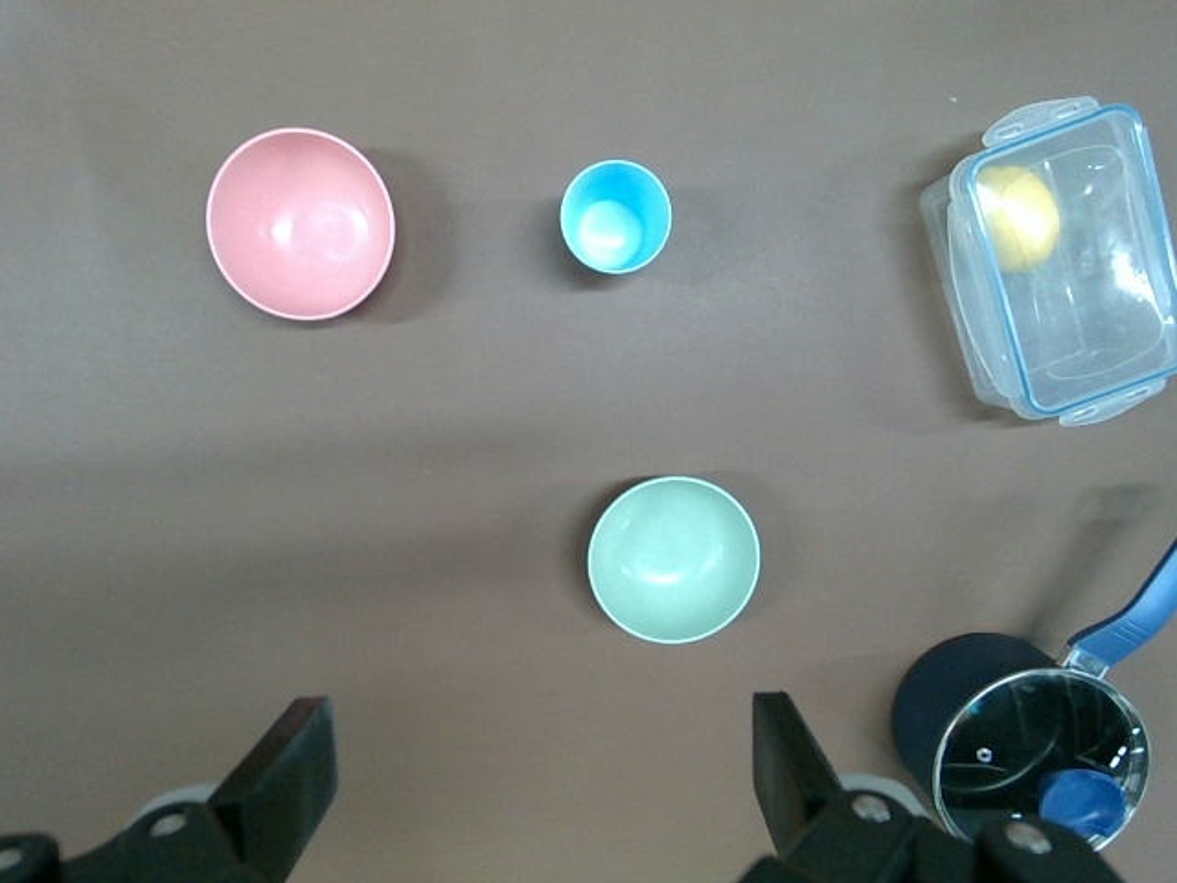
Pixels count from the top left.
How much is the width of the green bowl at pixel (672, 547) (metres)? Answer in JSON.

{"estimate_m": 0.138}

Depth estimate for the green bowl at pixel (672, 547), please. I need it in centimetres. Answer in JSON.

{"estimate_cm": 60.2}

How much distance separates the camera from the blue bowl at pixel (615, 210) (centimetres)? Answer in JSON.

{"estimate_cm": 56.3}

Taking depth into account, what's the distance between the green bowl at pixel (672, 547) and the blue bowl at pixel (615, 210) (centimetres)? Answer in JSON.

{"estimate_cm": 27.9}

